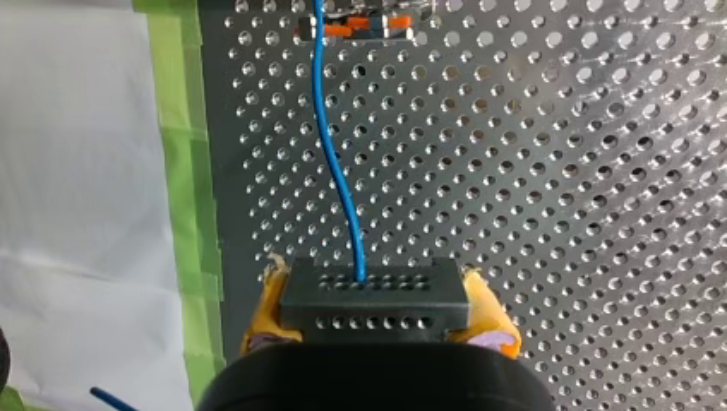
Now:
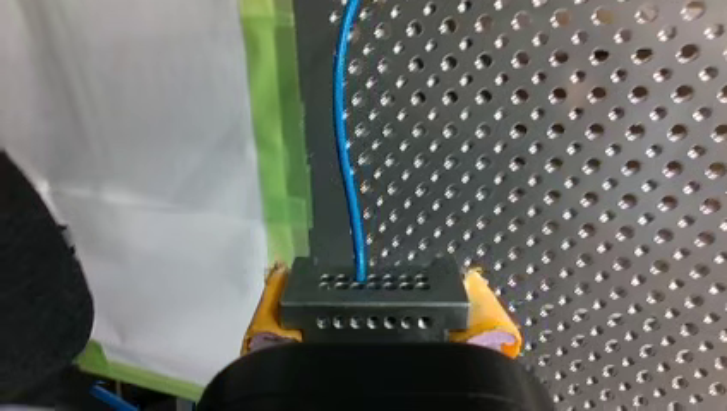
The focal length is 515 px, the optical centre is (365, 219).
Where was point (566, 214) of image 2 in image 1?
hidden
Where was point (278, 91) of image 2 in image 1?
[193, 189]
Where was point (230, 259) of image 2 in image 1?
[148, 321]
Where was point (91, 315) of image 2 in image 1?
[7, 364]
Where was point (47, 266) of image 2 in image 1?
out of view
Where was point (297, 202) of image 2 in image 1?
[210, 278]
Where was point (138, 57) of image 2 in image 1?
[60, 145]
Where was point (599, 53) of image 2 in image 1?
[445, 188]
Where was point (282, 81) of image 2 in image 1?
[196, 181]
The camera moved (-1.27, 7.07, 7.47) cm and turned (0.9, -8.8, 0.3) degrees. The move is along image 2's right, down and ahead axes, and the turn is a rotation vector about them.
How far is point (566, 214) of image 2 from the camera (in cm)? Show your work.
Same point in image 1: hidden, so can't triangulate
Estimated depth ~ 31.3 cm
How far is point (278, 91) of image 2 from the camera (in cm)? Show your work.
Same point in image 1: (193, 189)
Lens distortion: small
Without the rotation = (193, 189) rotated by (-0.9, 8.8, -0.3) degrees = (277, 199)
Disparity in y = 199 - 91 = 108 px
Pixels from centre = 199 - 219 = -20 px
Depth = (focal length * move down - pixels from centre * move ahead) / disparity = (515 * 7.07 - (-20) * 7.47) / 108 = (3641.05 - (-149.4)) / 108 = 3790.45 / 108 = 35.1 cm
